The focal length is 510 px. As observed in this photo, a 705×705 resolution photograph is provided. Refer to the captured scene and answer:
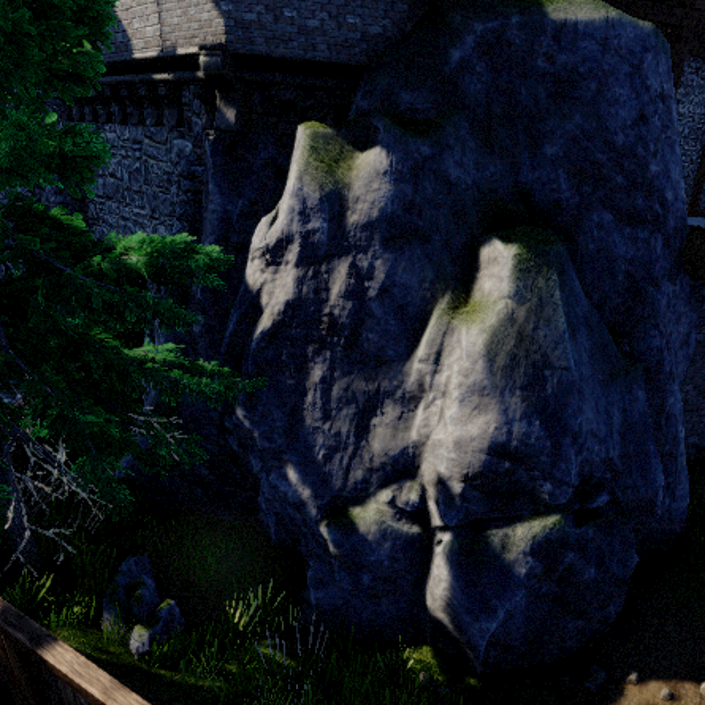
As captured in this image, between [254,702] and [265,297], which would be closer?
[254,702]

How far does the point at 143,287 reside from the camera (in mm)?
6808

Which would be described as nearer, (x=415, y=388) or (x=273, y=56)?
(x=415, y=388)

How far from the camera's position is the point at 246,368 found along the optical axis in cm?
856

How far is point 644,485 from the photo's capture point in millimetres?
7989

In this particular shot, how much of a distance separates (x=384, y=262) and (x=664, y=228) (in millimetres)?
5881

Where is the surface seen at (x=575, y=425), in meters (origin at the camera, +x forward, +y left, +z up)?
(7.12, -3.33, -1.09)

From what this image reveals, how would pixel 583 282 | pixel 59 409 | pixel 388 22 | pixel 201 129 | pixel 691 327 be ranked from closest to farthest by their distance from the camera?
1. pixel 59 409
2. pixel 583 282
3. pixel 388 22
4. pixel 691 327
5. pixel 201 129

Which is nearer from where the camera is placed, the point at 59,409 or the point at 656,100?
the point at 59,409

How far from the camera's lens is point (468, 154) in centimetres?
851

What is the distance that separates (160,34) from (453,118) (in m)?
6.41

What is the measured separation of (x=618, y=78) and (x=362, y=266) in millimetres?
6116

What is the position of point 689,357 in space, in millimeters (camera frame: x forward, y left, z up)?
(10170, -7312, -115)

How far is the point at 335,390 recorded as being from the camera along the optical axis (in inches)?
324

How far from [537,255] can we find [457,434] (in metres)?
2.99

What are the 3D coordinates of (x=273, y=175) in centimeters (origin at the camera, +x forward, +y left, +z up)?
(1035, 147, 343)

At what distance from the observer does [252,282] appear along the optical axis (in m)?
8.94

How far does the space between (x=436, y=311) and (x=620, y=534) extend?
4671 mm

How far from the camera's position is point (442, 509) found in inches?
292

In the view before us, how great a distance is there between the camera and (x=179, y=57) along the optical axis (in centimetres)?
1063

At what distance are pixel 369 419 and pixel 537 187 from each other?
5002mm

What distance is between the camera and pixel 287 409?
8389 mm

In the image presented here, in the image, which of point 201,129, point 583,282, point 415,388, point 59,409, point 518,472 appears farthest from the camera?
point 201,129
